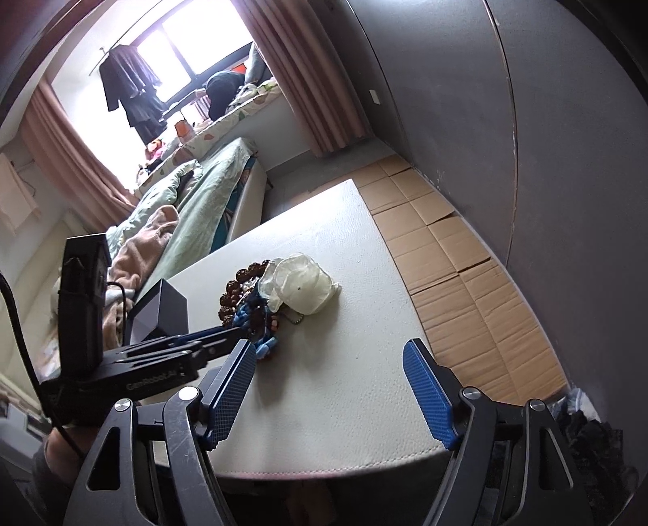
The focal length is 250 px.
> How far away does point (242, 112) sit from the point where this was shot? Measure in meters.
The depth is 1.350 meters.
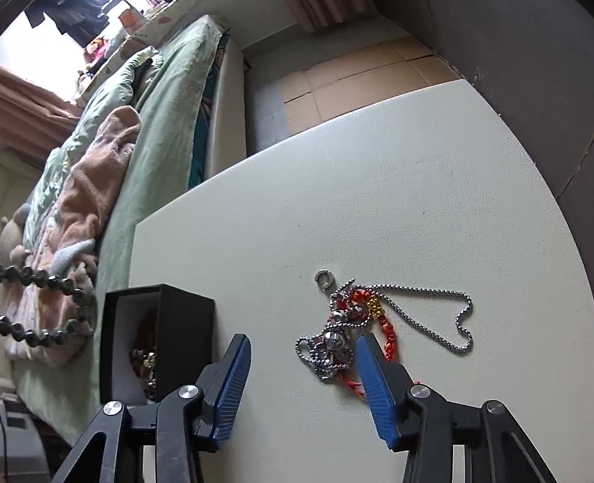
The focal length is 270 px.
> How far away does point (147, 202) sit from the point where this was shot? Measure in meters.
The depth is 0.379 meters.
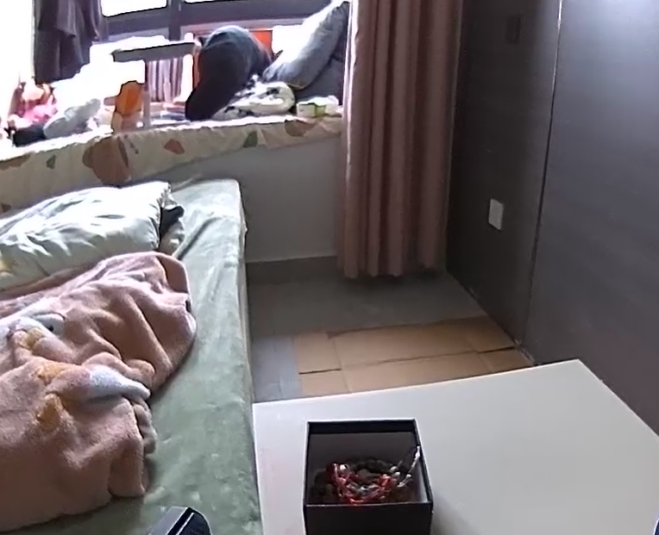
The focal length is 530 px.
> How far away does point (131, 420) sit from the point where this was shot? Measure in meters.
The depth is 0.504 meters.
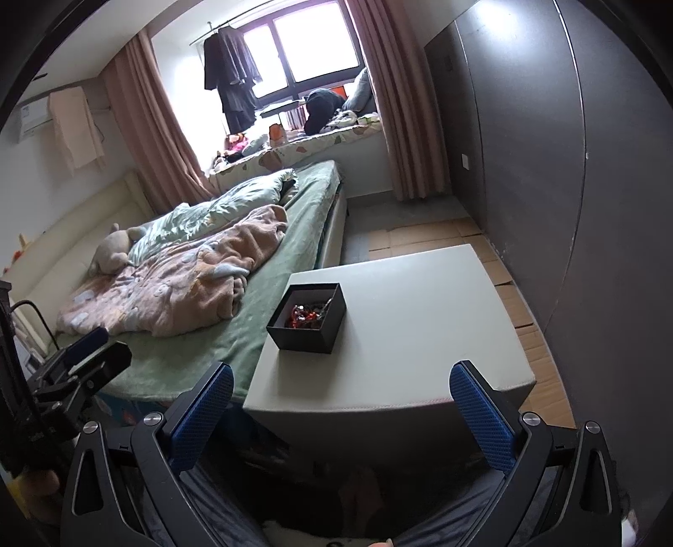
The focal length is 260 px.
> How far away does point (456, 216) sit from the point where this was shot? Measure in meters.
The depth is 1.513 meters.
